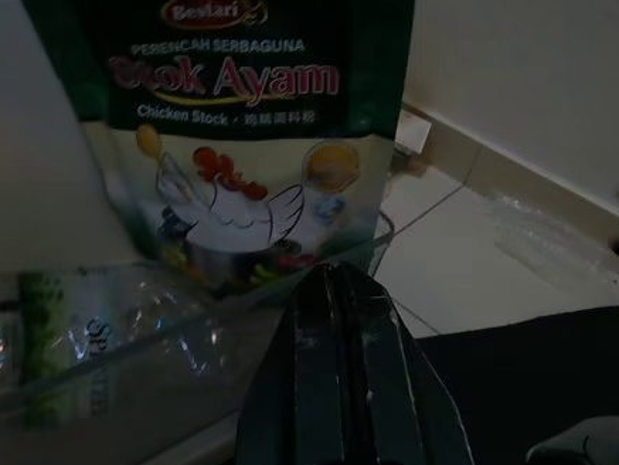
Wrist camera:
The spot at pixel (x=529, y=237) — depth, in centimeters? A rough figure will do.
Roughly 105 centimeters.
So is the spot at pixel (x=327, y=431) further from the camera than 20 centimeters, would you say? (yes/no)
No
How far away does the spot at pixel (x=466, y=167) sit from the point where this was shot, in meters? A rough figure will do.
The spot at pixel (x=466, y=167) sits about 1.13 meters away.
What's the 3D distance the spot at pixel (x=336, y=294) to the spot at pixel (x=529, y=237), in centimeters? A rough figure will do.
Roughly 104 centimeters.
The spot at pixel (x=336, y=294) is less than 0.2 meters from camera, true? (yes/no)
Yes
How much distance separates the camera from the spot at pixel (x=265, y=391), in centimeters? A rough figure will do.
Maybe 8 centimeters.
